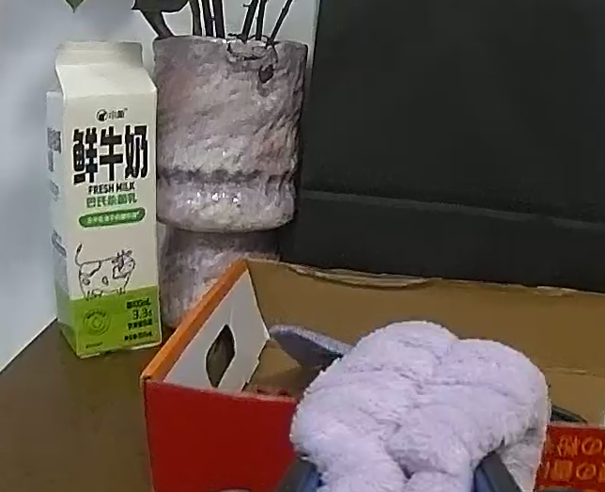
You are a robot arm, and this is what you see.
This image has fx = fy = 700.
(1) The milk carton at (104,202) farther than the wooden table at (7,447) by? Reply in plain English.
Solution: Taking the wooden table at (7,447) as the reference, the milk carton at (104,202) is farther away by 111 millimetres.
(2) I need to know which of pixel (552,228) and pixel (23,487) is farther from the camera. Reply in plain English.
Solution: From the camera's viewpoint, the farther of pixel (552,228) and pixel (23,487) is pixel (552,228).
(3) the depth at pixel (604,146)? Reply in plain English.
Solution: The image puts pixel (604,146) at a depth of 497 millimetres.
